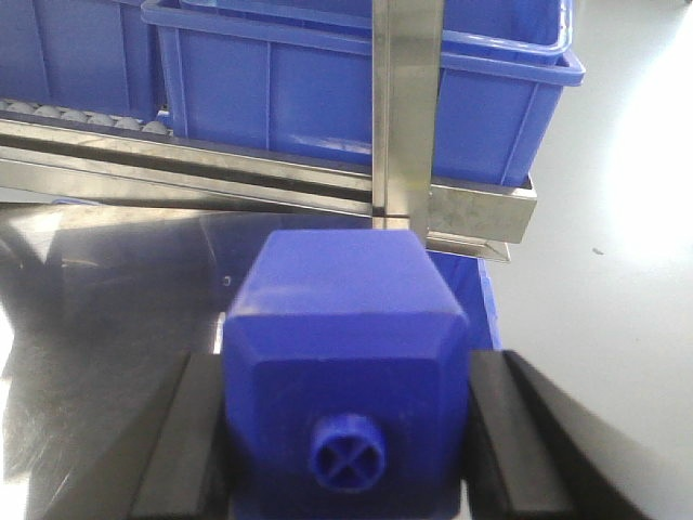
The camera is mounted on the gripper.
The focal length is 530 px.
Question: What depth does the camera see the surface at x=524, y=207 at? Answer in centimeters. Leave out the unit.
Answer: 63.9

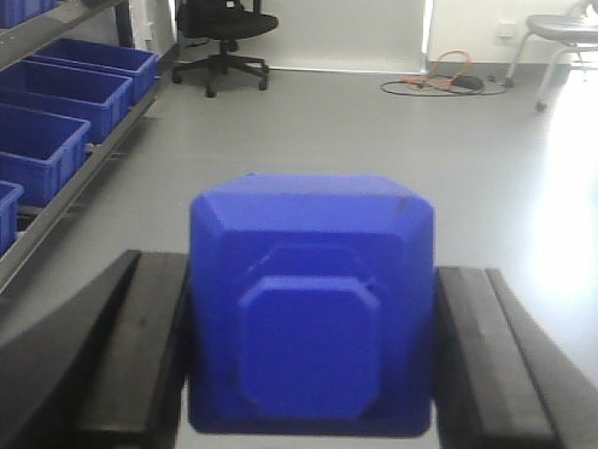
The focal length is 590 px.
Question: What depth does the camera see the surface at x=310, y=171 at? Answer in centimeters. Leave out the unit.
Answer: 245.9

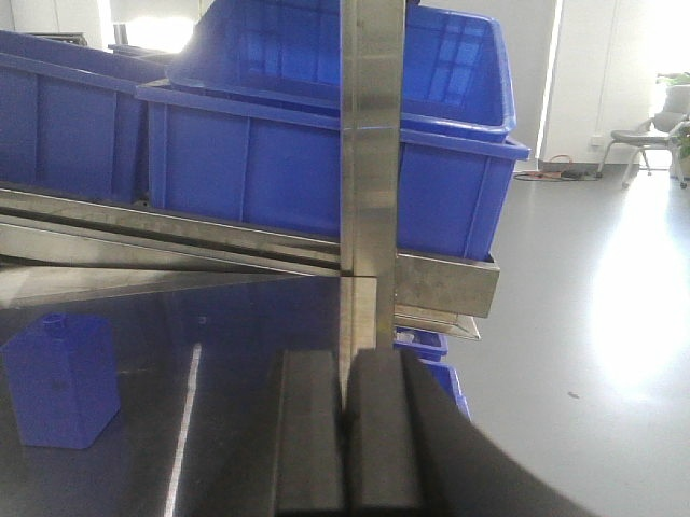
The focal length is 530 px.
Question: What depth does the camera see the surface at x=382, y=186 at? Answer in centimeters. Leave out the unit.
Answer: 60.1

